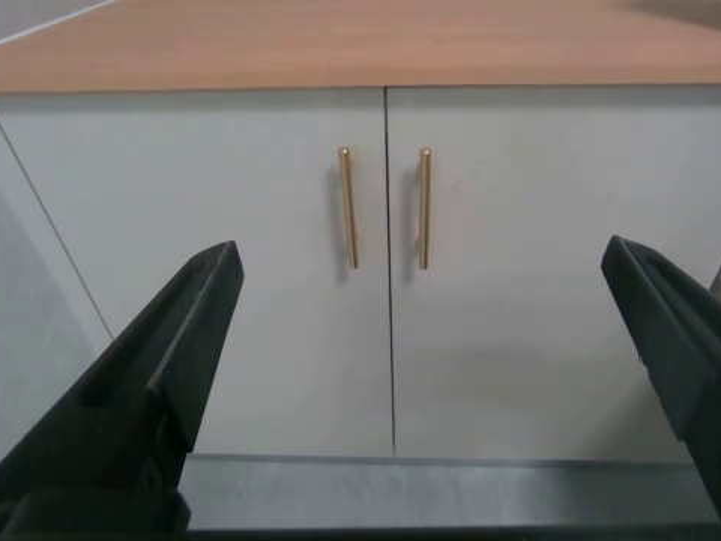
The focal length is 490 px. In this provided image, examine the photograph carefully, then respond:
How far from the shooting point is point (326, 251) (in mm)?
604

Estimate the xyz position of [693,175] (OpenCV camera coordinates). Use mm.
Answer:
(356, -102, 499)

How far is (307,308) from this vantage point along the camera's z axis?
2.198 ft

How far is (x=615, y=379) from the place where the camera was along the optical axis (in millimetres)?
717

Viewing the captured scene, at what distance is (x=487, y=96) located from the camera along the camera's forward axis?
1.525 ft

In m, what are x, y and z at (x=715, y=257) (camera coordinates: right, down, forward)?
(0.431, -0.016, 0.564)

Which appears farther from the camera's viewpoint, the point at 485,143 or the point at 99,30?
the point at 99,30

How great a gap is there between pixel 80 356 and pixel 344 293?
408mm

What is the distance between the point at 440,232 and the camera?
57.2cm

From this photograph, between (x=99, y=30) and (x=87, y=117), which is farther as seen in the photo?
(x=99, y=30)

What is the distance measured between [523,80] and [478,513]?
31.75 inches

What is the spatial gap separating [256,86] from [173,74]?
0.259 feet

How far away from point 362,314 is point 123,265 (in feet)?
1.03

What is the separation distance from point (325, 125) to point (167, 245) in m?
0.26

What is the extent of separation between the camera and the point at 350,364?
29.09 inches

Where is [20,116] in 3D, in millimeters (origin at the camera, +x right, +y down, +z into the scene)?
(-352, -160, 526)

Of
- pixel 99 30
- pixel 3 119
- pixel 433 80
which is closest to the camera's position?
pixel 433 80

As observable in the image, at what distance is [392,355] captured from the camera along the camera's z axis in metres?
0.72

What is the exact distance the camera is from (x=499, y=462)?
0.99 meters

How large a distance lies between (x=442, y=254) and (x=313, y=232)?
158 mm

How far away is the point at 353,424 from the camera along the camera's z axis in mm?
844

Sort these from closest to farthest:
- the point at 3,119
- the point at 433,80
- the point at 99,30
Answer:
1. the point at 433,80
2. the point at 3,119
3. the point at 99,30

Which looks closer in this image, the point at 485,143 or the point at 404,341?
the point at 485,143
